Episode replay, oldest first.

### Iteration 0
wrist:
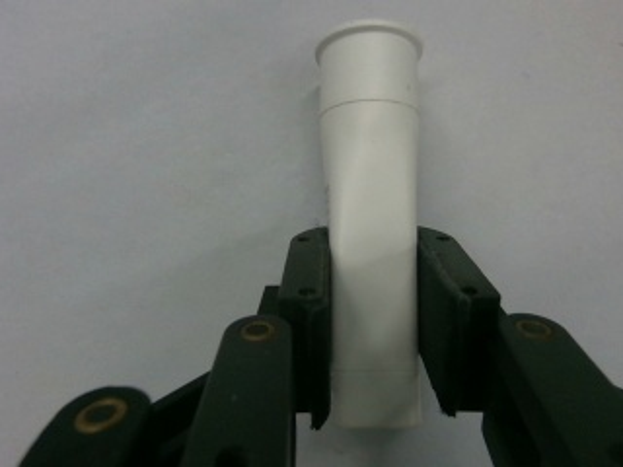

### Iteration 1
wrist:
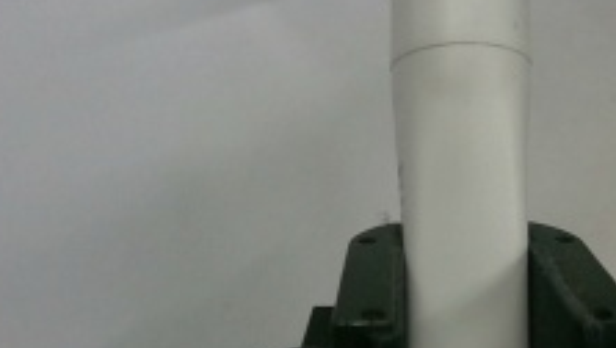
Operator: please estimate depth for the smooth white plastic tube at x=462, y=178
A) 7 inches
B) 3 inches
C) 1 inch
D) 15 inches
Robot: B
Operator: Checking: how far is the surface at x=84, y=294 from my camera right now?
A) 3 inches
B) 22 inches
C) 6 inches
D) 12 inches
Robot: C
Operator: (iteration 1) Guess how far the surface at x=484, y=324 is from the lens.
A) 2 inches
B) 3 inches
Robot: B
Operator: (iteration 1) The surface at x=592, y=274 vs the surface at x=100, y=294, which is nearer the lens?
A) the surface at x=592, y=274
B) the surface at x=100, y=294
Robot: A
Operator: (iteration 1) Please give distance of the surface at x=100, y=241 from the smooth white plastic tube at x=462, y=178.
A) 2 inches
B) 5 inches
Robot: B
